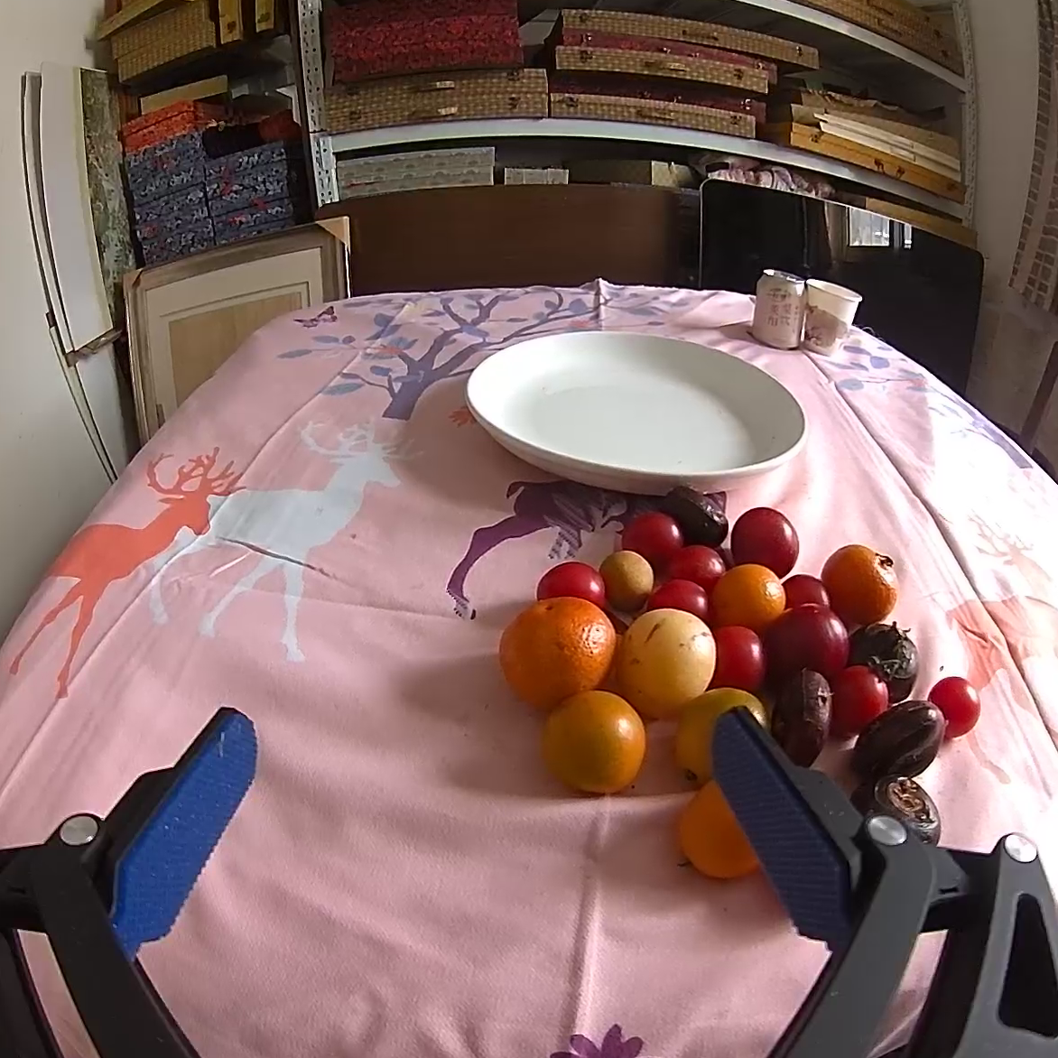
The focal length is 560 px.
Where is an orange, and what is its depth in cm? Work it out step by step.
Pixel: (558, 651)
Edges: (503, 674), (611, 624)
Size in pixels = √((611 - 503)² + (674 - 624)²) = 119 px
Actual size ≈ 4.7 cm
Distance = focal length · actual size / size in pixels = 560 · 4.7 / 119 = 22.1 cm
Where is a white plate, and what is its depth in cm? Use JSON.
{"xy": [617, 411], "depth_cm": 42.3}
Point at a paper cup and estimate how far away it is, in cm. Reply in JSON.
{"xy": [833, 304], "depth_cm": 51.4}
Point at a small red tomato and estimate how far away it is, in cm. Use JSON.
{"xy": [858, 691], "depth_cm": 18.7}
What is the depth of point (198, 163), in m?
1.089
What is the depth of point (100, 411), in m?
1.231
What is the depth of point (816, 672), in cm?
18.5
